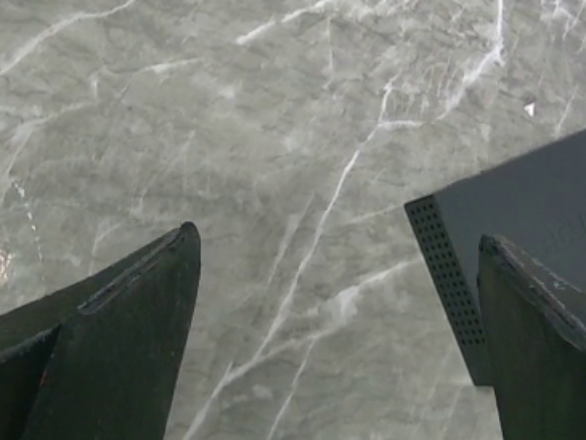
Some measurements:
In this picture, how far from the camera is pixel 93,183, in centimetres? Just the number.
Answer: 25.1
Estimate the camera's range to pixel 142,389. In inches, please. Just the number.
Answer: 4.7
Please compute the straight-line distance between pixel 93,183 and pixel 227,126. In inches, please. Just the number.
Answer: 2.5
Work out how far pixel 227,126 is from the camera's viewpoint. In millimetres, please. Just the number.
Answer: 282
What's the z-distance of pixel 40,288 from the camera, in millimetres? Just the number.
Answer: 236
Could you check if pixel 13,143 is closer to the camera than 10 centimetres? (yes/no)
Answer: No.
